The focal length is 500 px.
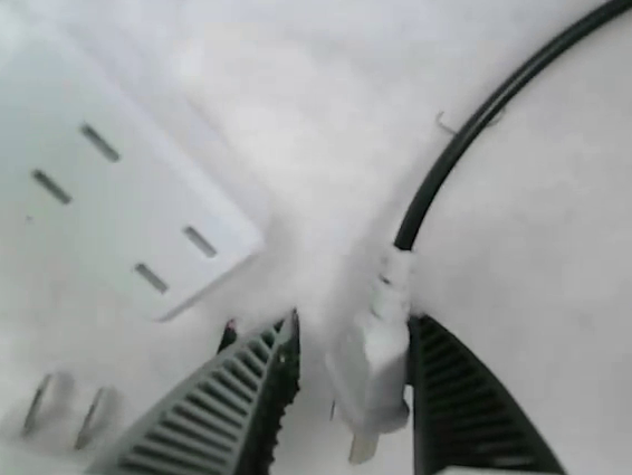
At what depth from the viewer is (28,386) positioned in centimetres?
13.7

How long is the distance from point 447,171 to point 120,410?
0.11 meters

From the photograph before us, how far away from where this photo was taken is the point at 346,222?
113mm

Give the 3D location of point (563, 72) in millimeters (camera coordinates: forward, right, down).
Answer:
(97, 48, -32)

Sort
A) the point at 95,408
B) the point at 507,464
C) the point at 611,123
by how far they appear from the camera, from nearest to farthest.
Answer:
1. the point at 507,464
2. the point at 611,123
3. the point at 95,408

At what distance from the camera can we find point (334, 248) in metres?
0.12

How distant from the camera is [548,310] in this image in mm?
123

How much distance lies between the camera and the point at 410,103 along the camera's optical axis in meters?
0.10

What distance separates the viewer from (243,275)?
0.395 ft

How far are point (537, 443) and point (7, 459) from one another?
0.456ft

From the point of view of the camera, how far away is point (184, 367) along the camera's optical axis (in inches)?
5.25

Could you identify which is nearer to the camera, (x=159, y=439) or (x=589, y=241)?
(x=159, y=439)

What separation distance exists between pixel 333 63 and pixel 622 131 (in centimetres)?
6.1

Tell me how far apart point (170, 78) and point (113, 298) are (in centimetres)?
5.6

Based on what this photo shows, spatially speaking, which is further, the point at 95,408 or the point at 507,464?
the point at 95,408

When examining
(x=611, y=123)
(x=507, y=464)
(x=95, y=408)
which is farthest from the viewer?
(x=95, y=408)

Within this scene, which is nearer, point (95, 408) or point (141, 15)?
point (141, 15)

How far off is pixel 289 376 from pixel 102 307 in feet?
0.16

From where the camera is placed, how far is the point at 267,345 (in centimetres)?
11.6

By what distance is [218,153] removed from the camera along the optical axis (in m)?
0.11

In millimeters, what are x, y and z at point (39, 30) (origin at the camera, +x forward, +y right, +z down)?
(91, -49, -37)

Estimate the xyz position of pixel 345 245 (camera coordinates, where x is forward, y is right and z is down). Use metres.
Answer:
(0.116, 0.007, 0.002)

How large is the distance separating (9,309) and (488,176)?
0.12 m
